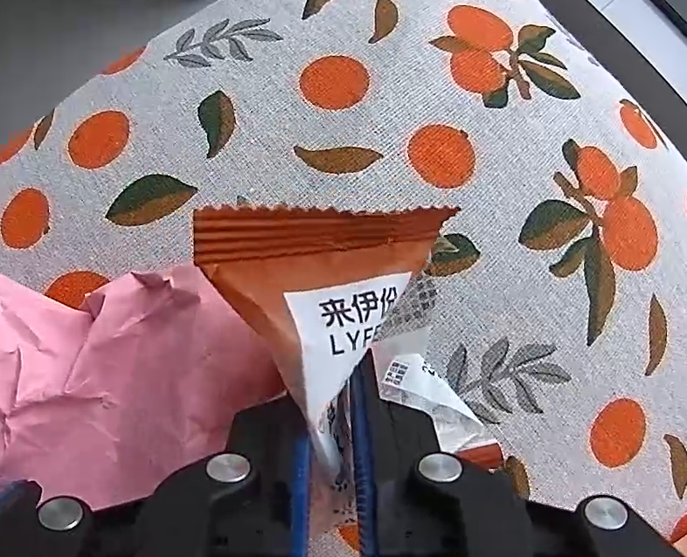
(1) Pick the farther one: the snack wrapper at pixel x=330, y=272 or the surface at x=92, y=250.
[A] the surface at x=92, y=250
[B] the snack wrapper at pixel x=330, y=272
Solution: A
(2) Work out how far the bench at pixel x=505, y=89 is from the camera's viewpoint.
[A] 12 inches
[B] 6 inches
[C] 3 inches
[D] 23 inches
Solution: B
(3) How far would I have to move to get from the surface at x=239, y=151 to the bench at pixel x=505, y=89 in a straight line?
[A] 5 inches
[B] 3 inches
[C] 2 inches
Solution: B
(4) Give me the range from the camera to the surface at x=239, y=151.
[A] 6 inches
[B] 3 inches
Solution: A
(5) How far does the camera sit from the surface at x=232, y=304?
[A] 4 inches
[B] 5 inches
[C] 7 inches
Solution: A
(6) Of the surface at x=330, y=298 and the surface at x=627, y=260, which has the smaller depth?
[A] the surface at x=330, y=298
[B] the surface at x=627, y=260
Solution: A
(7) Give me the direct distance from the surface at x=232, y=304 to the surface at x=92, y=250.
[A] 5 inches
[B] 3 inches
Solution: B
